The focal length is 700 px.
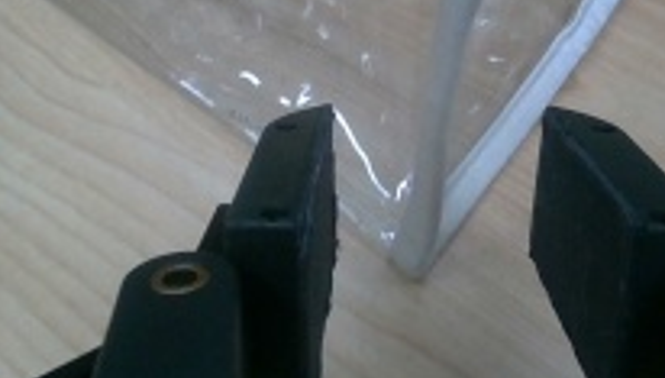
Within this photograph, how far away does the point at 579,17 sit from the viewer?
221 mm

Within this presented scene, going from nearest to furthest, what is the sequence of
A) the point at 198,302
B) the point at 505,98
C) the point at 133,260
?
the point at 198,302
the point at 133,260
the point at 505,98

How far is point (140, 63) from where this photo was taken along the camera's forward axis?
0.695 feet

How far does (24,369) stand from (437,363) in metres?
0.095

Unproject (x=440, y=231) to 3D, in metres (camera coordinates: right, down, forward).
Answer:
(0.029, 0.011, 0.186)

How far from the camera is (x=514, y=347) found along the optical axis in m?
0.171

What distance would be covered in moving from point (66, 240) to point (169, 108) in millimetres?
47

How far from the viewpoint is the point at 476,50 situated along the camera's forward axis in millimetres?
216

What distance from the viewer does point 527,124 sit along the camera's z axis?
0.202 metres

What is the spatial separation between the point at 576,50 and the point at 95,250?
0.501 feet

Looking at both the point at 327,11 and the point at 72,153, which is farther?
the point at 327,11

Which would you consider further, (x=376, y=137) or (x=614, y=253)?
(x=376, y=137)

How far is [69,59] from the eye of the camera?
0.694 feet

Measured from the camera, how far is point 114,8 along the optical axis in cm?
22.2

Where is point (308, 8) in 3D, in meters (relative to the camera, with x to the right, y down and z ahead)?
(-0.008, -0.059, 0.224)

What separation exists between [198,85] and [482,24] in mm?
92

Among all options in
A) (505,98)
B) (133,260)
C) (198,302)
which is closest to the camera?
(198,302)

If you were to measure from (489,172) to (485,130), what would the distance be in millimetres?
14

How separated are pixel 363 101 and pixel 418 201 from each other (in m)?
0.040

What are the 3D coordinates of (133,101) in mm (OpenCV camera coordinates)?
(-57, -25, 205)

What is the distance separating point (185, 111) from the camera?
0.203 metres

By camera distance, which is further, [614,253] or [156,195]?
[156,195]

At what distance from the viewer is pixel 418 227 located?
18.1cm
